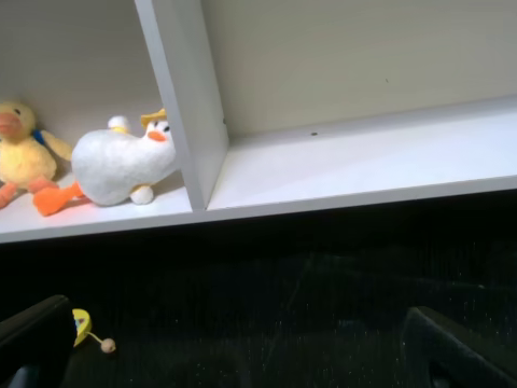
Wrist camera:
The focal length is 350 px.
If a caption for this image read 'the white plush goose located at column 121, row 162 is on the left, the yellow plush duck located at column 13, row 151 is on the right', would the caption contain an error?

yes

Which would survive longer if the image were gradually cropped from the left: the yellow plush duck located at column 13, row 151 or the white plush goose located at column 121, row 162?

the white plush goose

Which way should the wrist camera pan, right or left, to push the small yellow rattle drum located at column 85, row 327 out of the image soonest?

right

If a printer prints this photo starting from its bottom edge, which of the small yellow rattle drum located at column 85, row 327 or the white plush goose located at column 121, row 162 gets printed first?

the small yellow rattle drum

